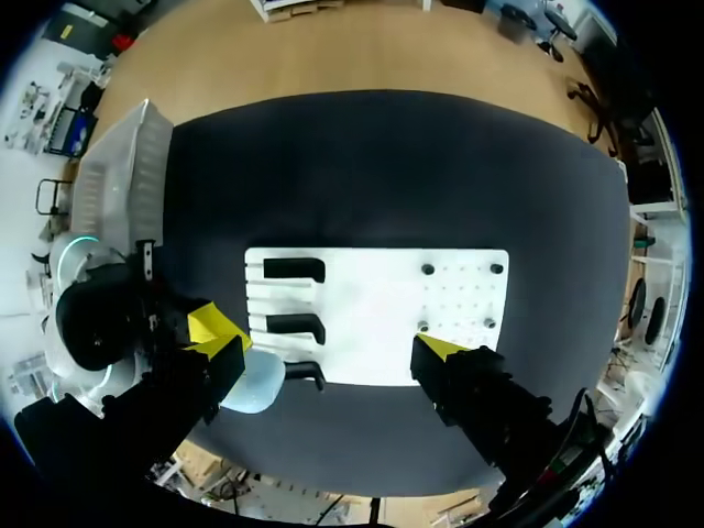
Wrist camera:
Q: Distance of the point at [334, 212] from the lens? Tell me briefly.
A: It's roughly 0.240 meters from the lens.
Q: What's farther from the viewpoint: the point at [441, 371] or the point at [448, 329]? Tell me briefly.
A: The point at [448, 329], it's more distant.
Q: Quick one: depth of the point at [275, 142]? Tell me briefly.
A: 0.246 meters, roughly.
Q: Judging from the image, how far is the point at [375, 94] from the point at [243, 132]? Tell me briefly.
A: Somewhere around 0.171 meters.
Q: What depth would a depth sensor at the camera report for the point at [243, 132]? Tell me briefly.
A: 0.252 meters, roughly.
